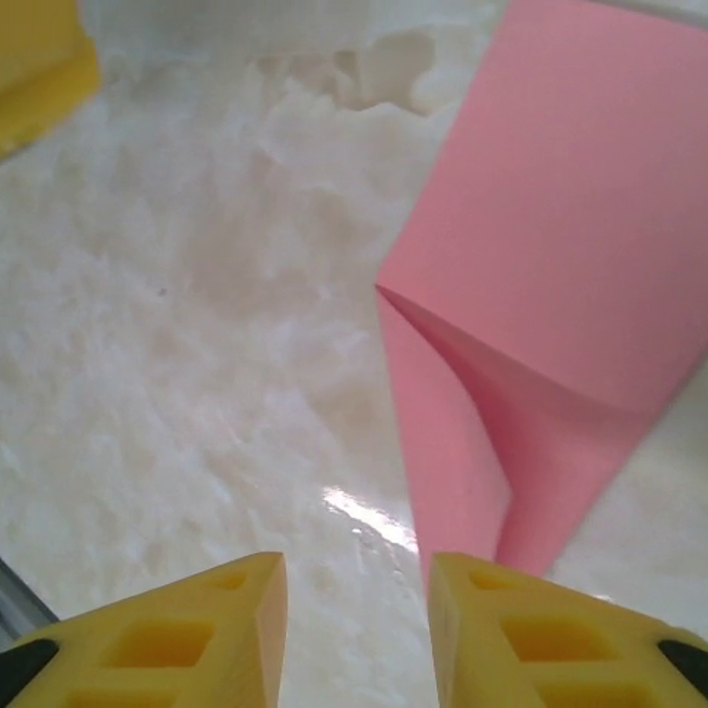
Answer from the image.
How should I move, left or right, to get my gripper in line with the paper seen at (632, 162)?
right
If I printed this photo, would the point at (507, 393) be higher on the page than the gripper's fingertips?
yes
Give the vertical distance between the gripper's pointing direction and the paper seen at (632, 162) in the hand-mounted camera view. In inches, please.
up by 2.1
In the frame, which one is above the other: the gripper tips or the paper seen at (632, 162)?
the paper seen at (632, 162)
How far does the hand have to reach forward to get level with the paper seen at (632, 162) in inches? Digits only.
3.7
